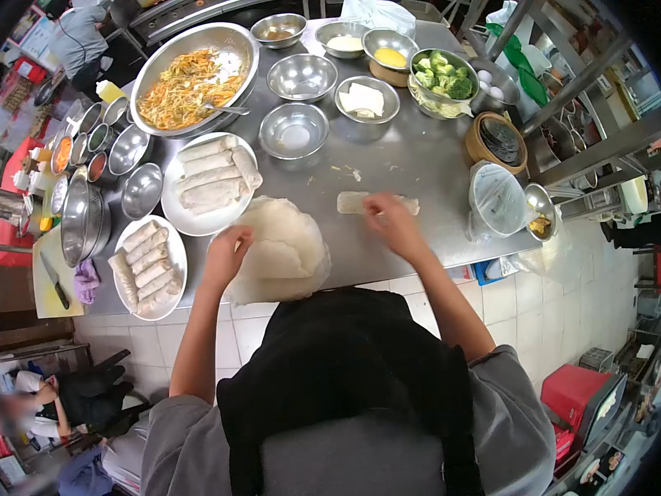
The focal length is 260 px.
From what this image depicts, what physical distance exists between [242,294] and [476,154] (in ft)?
2.16

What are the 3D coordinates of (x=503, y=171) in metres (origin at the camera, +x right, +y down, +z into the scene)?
(0.431, -0.190, 0.501)

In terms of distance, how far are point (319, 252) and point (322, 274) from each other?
0.153ft

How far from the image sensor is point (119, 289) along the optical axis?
0.48 metres

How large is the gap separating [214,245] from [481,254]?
58.2 cm

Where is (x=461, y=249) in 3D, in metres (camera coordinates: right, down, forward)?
(0.306, 0.001, 0.539)

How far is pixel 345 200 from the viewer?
52.2 centimetres

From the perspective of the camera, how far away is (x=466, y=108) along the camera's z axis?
503 mm

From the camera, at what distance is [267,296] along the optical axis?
532mm

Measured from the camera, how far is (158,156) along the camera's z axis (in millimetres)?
577

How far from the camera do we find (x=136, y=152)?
55.5 cm

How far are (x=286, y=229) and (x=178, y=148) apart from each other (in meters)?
0.40

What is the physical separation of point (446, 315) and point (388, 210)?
0.19 m

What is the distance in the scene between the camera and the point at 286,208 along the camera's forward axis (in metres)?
0.54

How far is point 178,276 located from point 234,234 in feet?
0.72

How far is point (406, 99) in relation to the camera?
634 millimetres

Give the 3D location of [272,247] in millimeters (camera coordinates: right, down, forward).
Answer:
(-123, -1, 531)

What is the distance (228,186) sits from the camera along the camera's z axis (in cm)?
49.0
